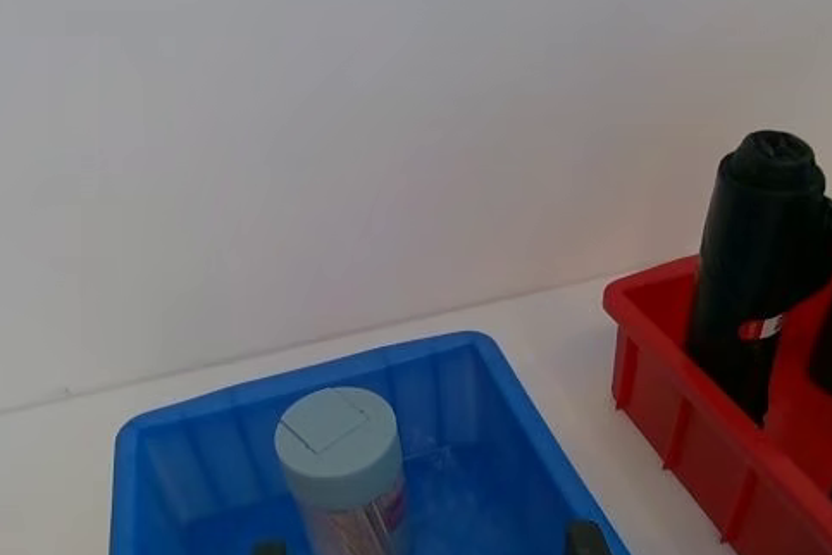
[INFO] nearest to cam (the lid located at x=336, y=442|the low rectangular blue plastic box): the lid
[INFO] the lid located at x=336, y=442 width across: 4 cm
